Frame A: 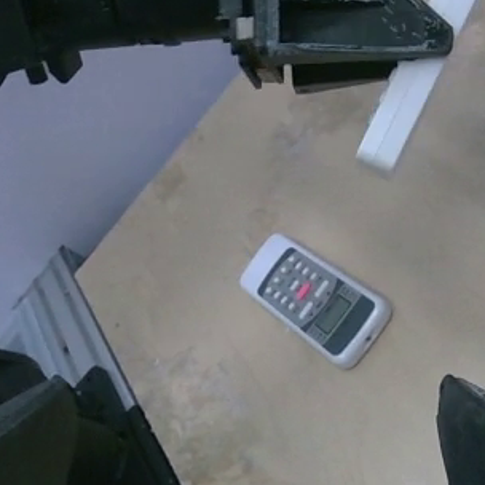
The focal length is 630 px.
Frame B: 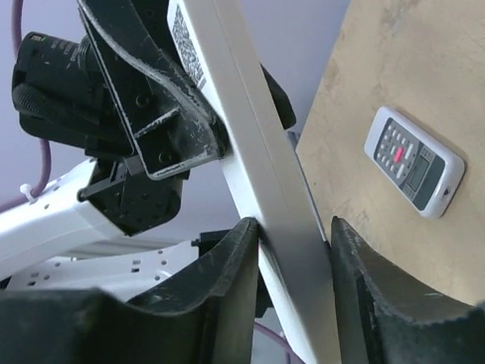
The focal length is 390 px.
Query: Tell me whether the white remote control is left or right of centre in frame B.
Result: right
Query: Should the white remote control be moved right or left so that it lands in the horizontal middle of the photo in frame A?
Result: left
